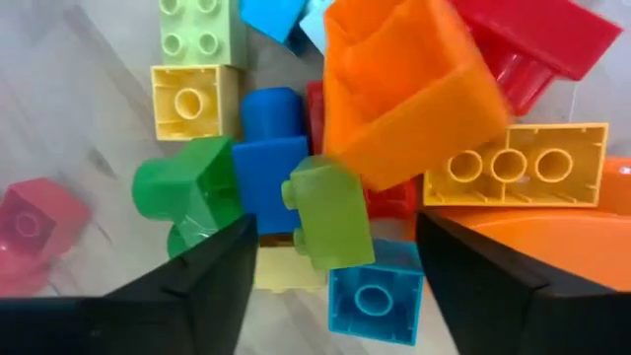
How far laterally do the gripper fingers have to travel to be aligned with the blue four-stud block @ (x=376, y=290)?
Answer: 12 mm to the right.
How far laterally do the gripper fingers have to travel to be aligned with the orange block @ (x=415, y=105)?
Answer: 9 mm to the right.
sideways offset the red block @ (x=544, y=39) vs gripper
(A) 66 mm to the right
(B) 66 mm to the left
Answer: (A)
If the hand keeps moving straight where it points, how far until the fingertips are level with the red block @ (x=544, y=39)?
(A) 80 mm
(B) 20 mm
(C) 40 mm
(D) 162 mm
Answer: (B)
